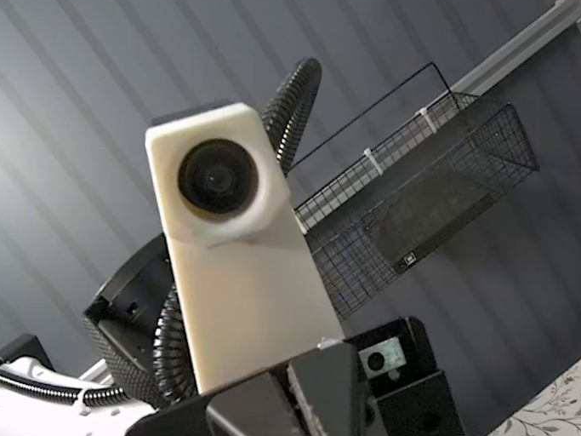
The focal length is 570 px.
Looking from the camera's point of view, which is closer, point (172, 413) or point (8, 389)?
point (172, 413)

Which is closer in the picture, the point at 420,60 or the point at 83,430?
the point at 83,430

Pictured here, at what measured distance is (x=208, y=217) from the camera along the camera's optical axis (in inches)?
6.81

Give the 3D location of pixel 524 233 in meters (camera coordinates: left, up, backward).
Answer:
(-0.341, -0.022, -0.793)

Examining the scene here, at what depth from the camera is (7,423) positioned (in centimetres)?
40.2

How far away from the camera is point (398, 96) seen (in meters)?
0.779

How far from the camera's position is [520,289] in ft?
2.609

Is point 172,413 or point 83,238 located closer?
point 172,413

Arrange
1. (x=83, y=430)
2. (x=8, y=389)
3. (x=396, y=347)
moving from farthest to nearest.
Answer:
1. (x=8, y=389)
2. (x=83, y=430)
3. (x=396, y=347)

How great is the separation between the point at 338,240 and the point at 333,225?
2.0 cm

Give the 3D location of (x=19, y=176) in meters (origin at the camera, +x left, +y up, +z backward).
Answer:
(0.326, 0.042, -0.778)

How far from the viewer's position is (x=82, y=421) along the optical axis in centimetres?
37.3

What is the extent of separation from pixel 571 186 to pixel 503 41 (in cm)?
21.7

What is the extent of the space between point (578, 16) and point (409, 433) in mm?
759

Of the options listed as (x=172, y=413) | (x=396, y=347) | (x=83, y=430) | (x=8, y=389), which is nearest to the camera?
(x=172, y=413)

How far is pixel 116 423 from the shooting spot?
14.09 inches

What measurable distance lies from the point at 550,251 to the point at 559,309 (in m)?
0.083

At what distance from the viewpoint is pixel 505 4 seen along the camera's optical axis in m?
0.783

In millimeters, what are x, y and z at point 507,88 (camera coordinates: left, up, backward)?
(-306, 169, -786)

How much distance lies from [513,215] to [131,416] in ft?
2.010

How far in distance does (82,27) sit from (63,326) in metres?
0.350

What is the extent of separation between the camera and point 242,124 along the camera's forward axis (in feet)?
0.558

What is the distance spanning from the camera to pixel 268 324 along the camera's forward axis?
17.5 cm
